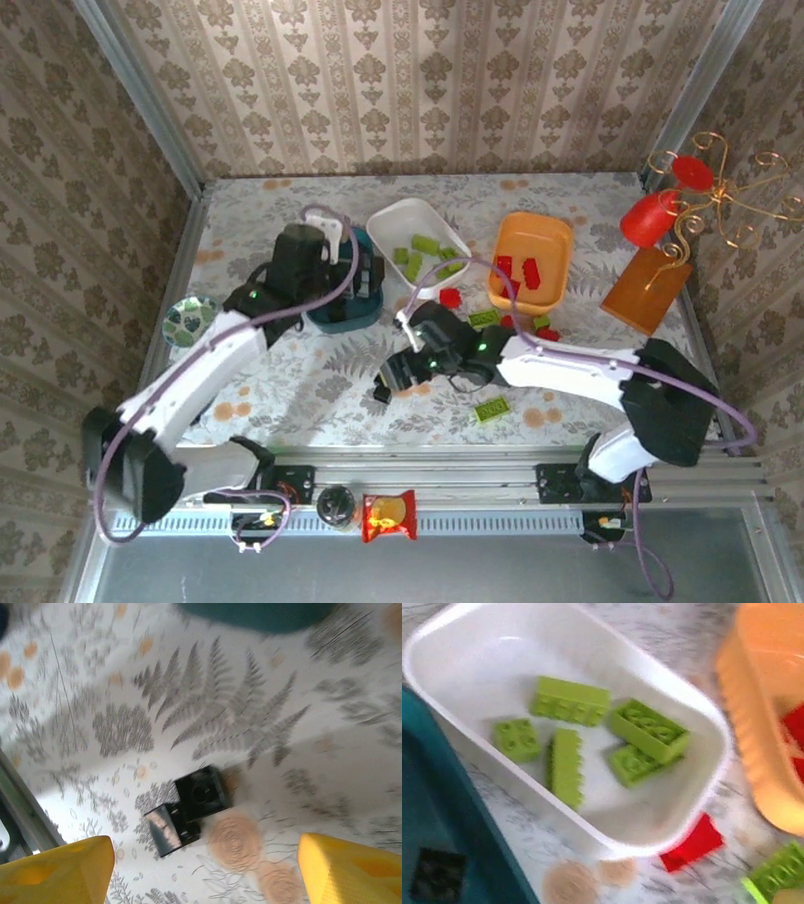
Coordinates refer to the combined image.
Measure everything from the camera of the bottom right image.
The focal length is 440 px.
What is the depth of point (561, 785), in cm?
32.7
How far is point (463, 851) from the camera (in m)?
0.32
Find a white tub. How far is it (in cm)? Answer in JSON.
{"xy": [457, 632], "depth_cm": 36.8}
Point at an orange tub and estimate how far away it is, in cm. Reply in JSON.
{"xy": [757, 727], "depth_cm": 38.0}
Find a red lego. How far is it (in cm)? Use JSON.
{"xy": [692, 844], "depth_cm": 32.9}
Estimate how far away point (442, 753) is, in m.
0.29
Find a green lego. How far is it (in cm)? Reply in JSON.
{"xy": [779, 869], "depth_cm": 35.5}
